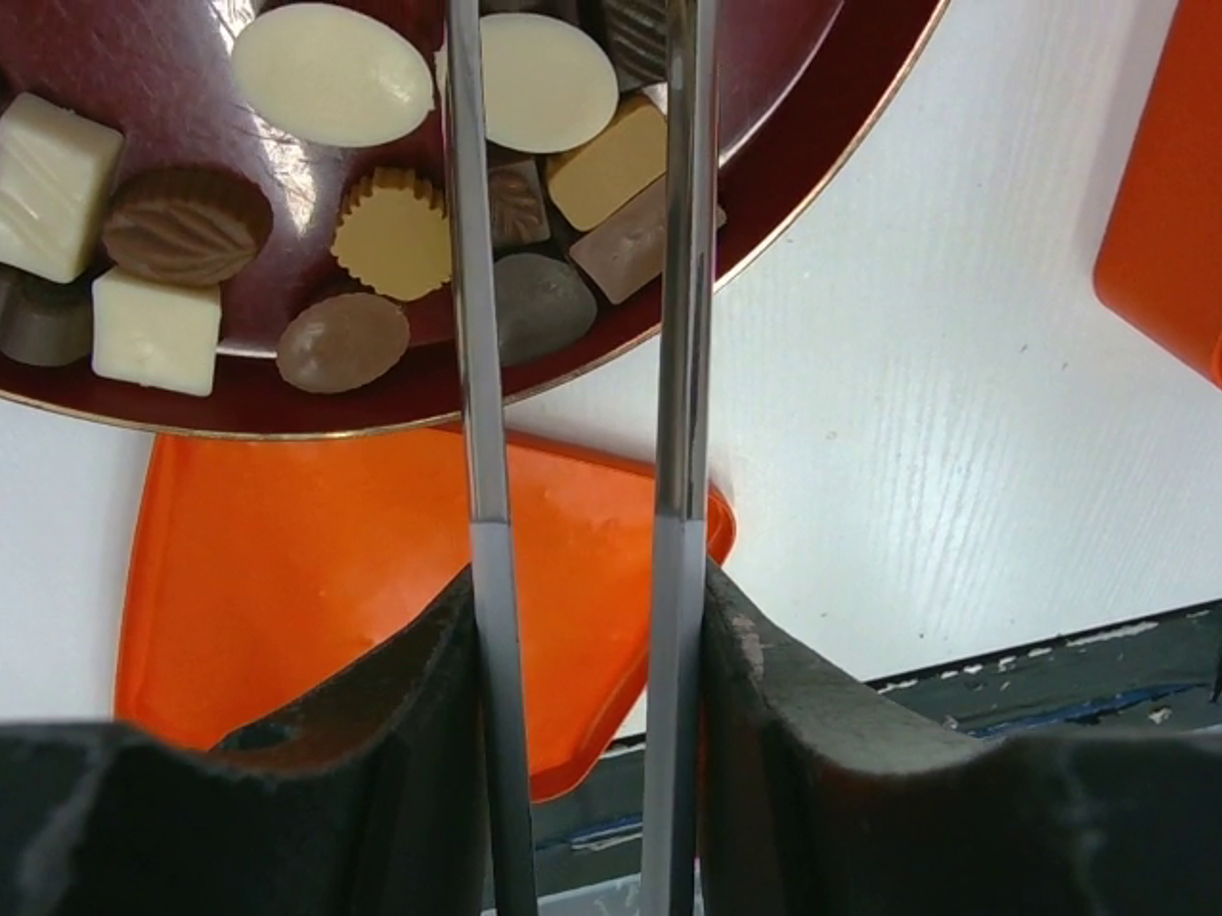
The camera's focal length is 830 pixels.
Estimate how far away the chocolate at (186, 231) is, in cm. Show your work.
Real span ≈ 2.6 cm
Edges: (180, 283), (195, 169)
Span in the image = √((195 - 180)² + (283 - 169)²) = 115 px
Depth = focal length × real span / span in the image = 830 × 2.6 / 115 = 18.8 cm
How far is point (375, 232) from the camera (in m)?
0.19
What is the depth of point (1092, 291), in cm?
26.9
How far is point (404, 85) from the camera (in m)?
0.18
